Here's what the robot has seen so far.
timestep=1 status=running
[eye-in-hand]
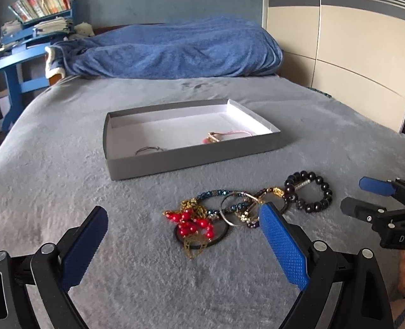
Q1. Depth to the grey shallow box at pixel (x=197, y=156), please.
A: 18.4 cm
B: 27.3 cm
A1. B: 27.3 cm

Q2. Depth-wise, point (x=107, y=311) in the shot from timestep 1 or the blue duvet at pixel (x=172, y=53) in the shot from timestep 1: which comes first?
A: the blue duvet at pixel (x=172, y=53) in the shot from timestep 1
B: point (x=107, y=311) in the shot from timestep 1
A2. B: point (x=107, y=311) in the shot from timestep 1

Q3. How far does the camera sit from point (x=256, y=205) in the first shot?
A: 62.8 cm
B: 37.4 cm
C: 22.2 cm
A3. C: 22.2 cm

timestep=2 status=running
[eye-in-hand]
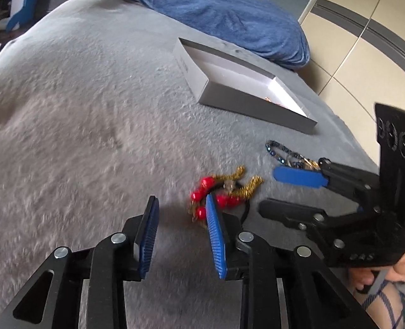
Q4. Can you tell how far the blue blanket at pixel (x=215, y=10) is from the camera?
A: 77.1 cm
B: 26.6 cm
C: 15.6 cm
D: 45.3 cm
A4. A: 77.1 cm

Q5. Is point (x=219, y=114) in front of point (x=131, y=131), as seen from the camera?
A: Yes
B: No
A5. B: No

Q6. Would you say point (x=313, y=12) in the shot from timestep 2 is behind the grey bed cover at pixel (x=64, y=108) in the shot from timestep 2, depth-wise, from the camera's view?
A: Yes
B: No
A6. A: Yes

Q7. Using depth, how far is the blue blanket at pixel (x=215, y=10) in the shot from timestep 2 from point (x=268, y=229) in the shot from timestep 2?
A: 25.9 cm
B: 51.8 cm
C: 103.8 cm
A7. C: 103.8 cm

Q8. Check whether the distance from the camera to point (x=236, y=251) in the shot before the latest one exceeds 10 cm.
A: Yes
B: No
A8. A: Yes

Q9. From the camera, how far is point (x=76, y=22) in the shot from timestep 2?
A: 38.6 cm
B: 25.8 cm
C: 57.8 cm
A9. B: 25.8 cm

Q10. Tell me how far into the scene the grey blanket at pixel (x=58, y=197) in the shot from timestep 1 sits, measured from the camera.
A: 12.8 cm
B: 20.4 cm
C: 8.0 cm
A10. B: 20.4 cm

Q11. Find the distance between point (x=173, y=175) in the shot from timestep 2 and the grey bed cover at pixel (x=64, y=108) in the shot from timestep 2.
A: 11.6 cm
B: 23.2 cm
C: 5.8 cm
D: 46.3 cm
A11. A: 11.6 cm

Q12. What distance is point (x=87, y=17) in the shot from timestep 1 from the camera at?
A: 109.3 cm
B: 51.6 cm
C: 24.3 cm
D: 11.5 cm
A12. A: 109.3 cm

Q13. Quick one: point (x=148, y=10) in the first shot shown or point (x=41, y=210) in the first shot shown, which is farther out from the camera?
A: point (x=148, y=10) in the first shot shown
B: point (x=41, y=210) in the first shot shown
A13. A: point (x=148, y=10) in the first shot shown

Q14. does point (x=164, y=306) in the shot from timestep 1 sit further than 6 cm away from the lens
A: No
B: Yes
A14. B: Yes

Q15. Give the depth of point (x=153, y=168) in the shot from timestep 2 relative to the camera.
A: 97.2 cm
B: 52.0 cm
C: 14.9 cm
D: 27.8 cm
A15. C: 14.9 cm

